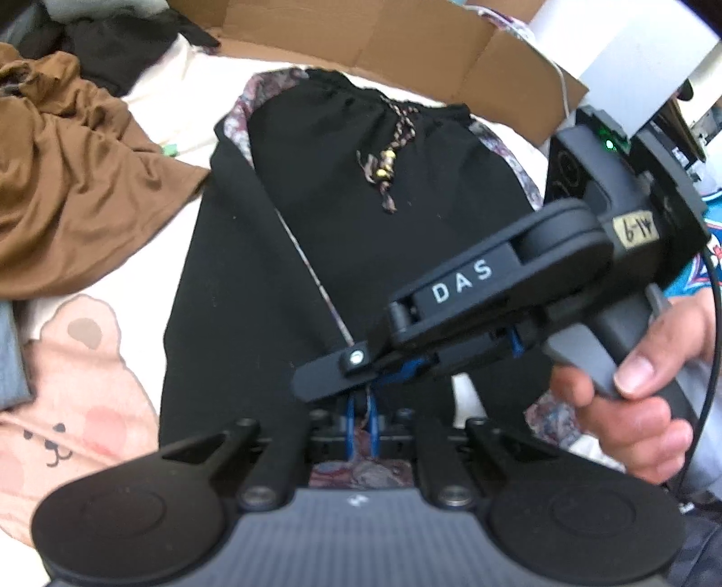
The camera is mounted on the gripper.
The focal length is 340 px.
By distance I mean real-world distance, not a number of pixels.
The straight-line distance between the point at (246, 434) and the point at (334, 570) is 4.8 cm.
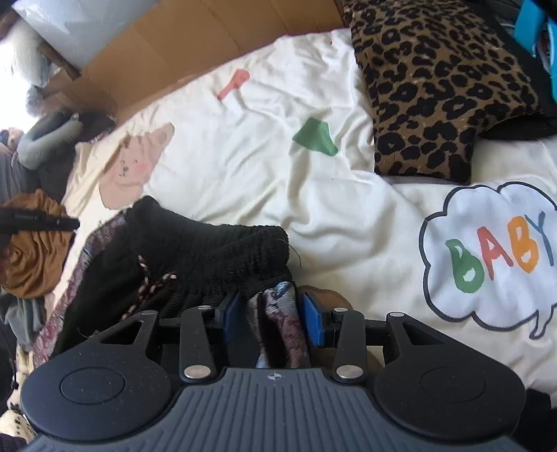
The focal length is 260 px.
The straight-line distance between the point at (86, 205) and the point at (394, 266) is 60.2 cm.
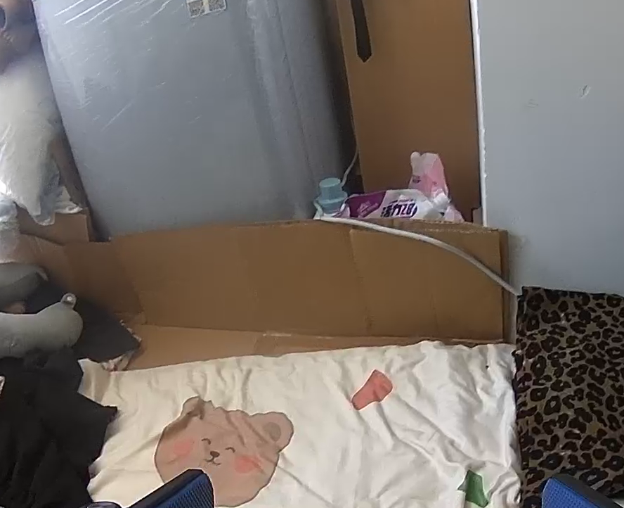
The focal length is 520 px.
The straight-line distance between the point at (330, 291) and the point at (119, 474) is 46.6 cm.
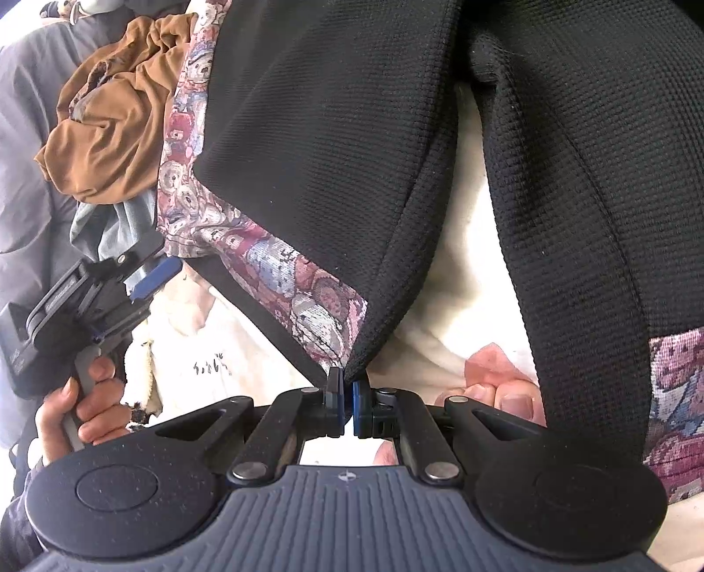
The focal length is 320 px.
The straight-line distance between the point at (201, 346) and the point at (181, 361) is 7.8 cm.
